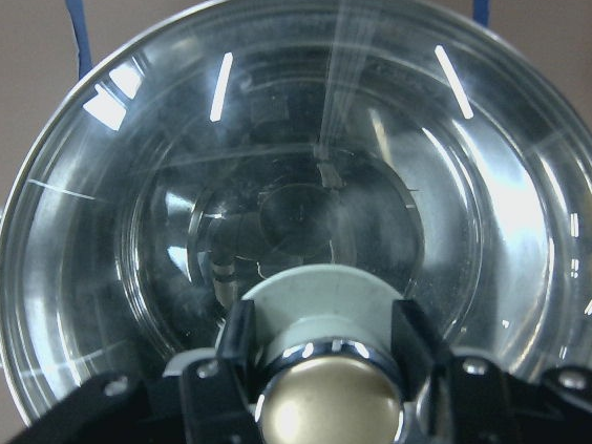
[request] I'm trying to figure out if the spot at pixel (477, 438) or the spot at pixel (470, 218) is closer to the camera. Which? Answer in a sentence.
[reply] The spot at pixel (477, 438) is nearer the lens.
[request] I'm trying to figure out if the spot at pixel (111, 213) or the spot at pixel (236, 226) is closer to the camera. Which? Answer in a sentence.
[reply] The spot at pixel (111, 213) is nearer the lens.
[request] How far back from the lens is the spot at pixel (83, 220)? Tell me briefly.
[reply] 20.5 cm from the camera.
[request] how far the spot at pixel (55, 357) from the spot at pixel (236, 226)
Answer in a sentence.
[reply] It's about 10.7 cm.
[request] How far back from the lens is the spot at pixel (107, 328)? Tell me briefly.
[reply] 22.3 cm.
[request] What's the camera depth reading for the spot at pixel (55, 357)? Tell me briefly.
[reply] Roughly 20.2 cm from the viewpoint.
